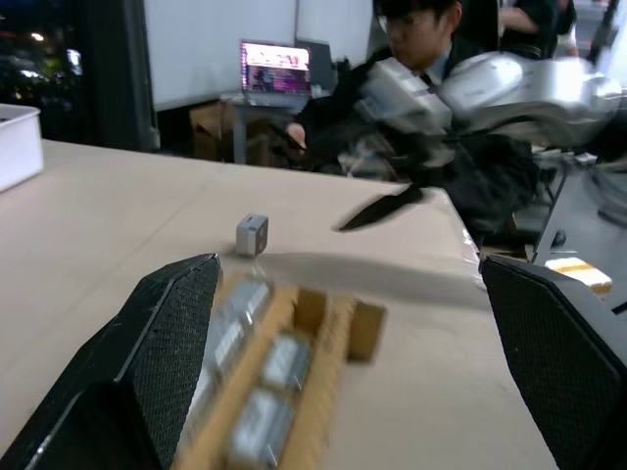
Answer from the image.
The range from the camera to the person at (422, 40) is 91.6 cm.
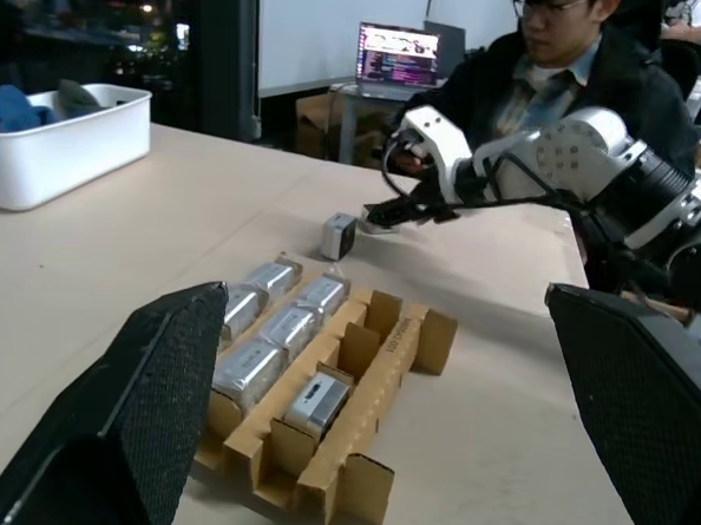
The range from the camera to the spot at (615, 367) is 7.7 cm.
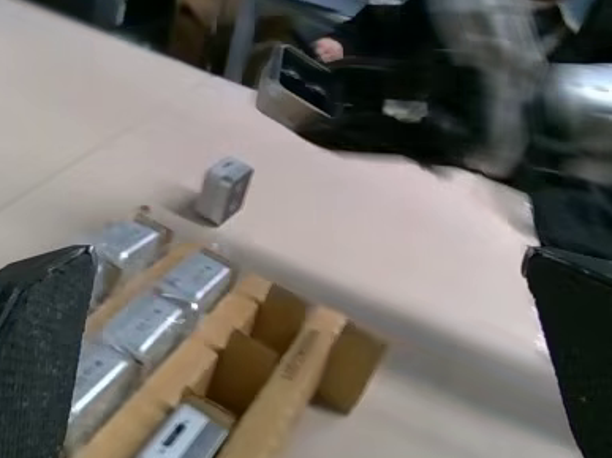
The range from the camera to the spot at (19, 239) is 36.4 cm.
